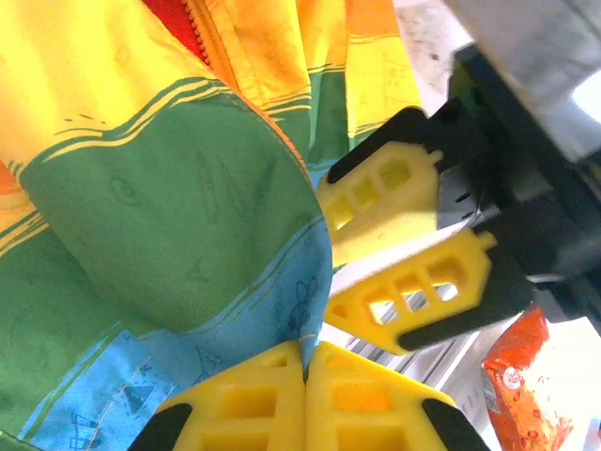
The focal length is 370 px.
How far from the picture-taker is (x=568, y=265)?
3.74 inches

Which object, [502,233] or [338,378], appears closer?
[338,378]

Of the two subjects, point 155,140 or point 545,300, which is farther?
point 545,300

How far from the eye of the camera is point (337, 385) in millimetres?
71

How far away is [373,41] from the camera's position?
0.230 metres

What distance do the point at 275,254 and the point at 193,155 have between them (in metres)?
0.037

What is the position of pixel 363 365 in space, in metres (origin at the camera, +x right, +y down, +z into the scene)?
(0.013, 0.029, 0.077)

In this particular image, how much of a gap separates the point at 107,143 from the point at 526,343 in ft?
1.219

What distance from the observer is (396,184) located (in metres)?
0.126

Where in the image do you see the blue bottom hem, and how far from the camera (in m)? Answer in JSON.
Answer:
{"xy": [282, 310], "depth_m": 0.097}

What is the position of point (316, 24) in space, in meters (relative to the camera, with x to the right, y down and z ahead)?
(0.009, -0.111, 0.205)

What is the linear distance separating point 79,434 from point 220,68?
0.171 meters

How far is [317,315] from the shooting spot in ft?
0.285

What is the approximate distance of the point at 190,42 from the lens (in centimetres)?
17.1

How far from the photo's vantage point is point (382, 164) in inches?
4.88

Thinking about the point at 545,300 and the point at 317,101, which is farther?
the point at 317,101

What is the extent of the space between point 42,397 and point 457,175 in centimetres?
17.2

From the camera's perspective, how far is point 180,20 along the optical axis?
0.550 feet
